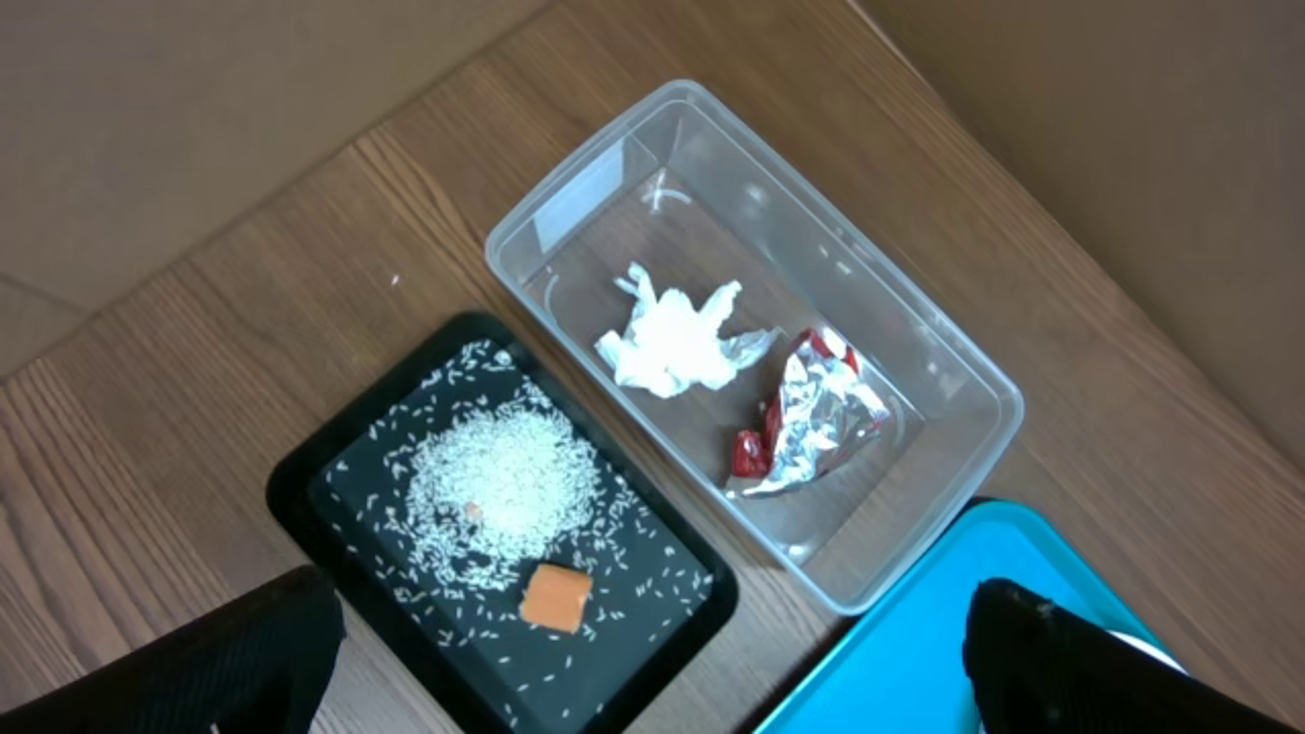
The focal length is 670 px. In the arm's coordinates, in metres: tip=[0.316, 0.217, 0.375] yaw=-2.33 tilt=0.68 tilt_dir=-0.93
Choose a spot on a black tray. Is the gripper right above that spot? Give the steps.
Black tray: pixel (614, 663)
Spot straight below the gripper: (578, 527)
Error right in the picture ≈ 0.028 m
Error up in the picture ≈ -0.091 m
Picture right, in the arm's axes = (cos(yaw), sin(yaw)) = (cos(-2.33), sin(-2.33)) = (-0.688, -0.725)
Picture up, in the arm's axes = (-sin(yaw), cos(yaw)) = (0.725, -0.688)
Move = error right × picture right + error up × picture up = 0.028 × (-0.688, -0.725) + (-0.091) × (0.725, -0.688) = (-0.085, 0.042) m
Target = tip + move = (0.316, 0.217) + (-0.085, 0.042) = (0.231, 0.259) m
Distance to move = √((-0.085)² + 0.042²) = 0.095 m
Lined up (within 0.02 m)? 0.095 ≥ 0.02, so no
